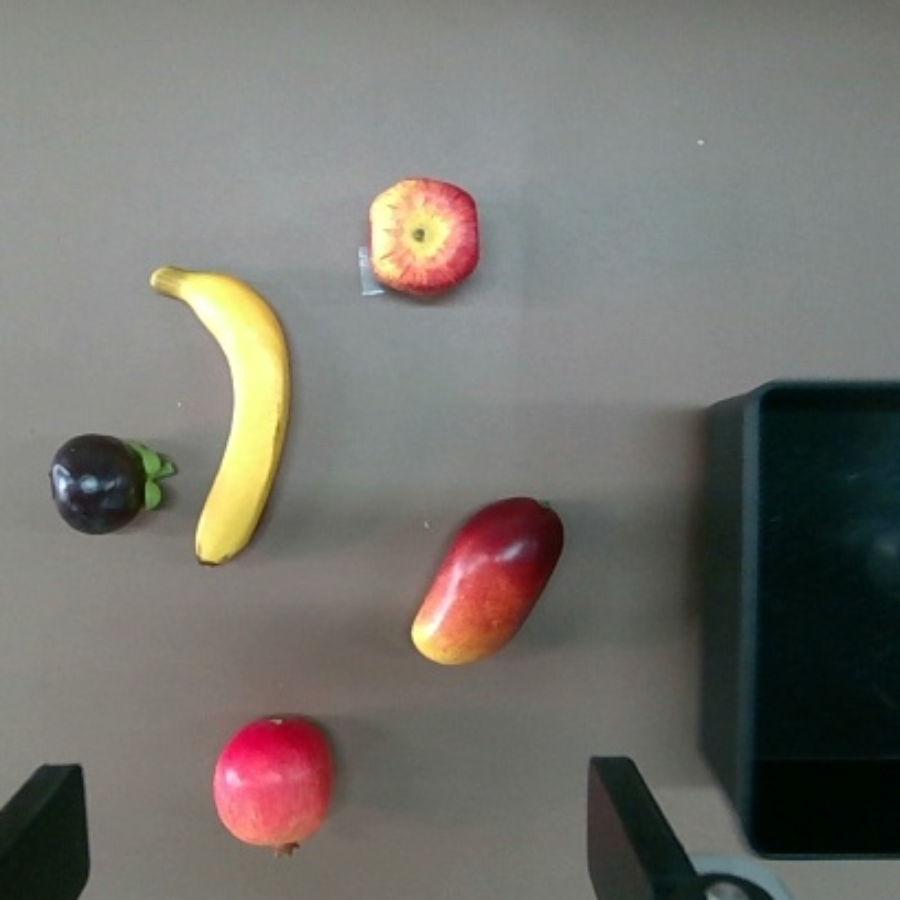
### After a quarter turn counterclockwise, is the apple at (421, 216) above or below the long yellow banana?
above

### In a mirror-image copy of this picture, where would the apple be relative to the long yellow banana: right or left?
left

